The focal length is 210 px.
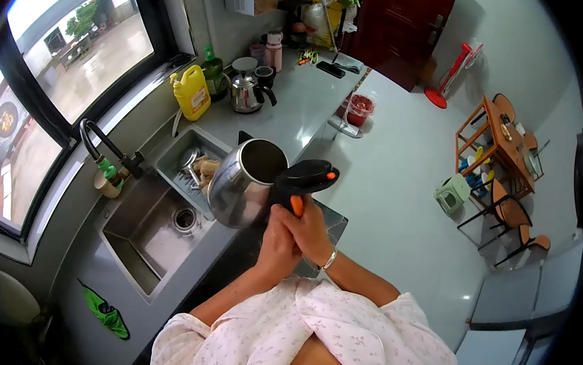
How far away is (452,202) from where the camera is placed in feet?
5.09

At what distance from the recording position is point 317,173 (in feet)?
0.94

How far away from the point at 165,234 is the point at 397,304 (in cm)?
90.1

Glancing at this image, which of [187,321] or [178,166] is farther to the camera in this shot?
[178,166]

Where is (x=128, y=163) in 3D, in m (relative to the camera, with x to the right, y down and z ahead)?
(-0.617, -0.072, 0.604)

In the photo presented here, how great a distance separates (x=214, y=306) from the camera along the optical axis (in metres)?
0.30

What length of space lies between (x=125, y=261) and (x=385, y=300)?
956 millimetres

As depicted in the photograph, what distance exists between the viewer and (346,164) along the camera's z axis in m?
1.76

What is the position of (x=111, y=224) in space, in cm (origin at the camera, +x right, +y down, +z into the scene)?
(-75.0, 18.0, 61.2)

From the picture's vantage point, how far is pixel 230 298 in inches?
12.38

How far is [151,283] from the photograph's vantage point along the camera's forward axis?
0.63 m

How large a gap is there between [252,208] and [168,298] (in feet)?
1.51

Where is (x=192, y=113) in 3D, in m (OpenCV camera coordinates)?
(-0.420, -0.296, 0.774)

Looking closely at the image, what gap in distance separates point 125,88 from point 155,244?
0.72 metres

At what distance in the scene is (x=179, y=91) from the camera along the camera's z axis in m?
0.65

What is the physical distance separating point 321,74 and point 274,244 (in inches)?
51.05

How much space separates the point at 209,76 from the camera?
780 millimetres

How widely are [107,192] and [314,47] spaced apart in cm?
137.4

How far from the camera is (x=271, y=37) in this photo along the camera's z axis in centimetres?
83.1

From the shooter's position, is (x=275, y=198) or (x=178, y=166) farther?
(x=178, y=166)
